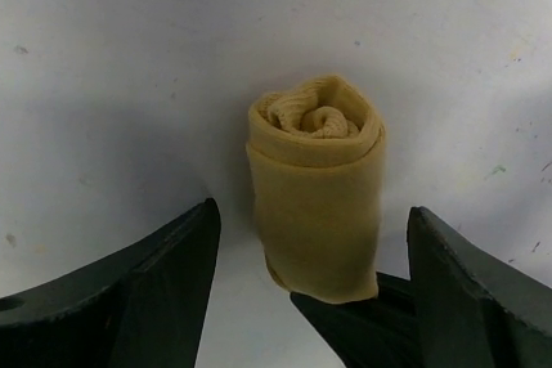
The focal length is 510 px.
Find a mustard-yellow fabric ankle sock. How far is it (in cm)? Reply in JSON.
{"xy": [317, 133], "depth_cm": 13.1}
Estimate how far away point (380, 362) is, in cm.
16.6
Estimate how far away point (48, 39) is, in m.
0.111
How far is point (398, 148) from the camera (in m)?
0.175
